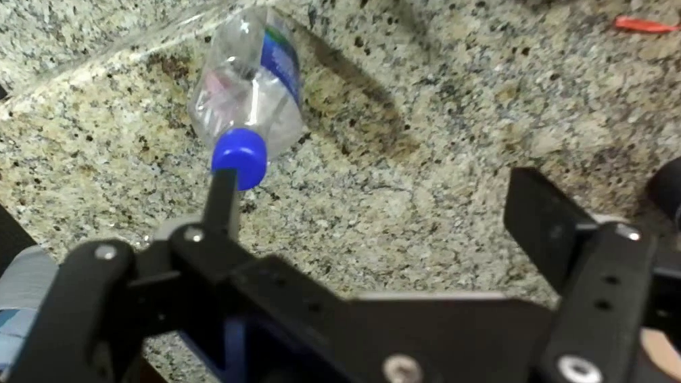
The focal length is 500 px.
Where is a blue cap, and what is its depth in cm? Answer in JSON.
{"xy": [240, 153], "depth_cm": 26.1}
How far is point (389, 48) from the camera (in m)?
0.421
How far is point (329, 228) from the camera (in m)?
0.528
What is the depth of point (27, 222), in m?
0.522
